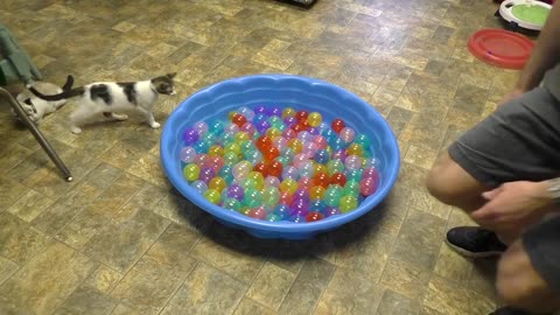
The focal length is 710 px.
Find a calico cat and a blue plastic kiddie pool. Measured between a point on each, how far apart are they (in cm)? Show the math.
Calico cat: pixel (114, 99), depth ≈ 291.6 cm
Blue plastic kiddie pool: pixel (281, 98), depth ≈ 320.3 cm
Gap in the image plane ≈ 68.2 cm
Depth gap = 320.3 - 291.6 = 28.7 cm
Total distance = √(gap in the image plane² + depth gap²) = √(68.2² + 28.7²) = 74.0 cm
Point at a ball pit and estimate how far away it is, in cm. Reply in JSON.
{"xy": [279, 154], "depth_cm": 295.1}
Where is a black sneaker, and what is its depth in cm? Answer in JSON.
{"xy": [475, 242], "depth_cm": 260.1}
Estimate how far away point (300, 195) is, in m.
2.75
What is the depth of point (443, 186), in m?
2.37
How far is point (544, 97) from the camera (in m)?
2.21
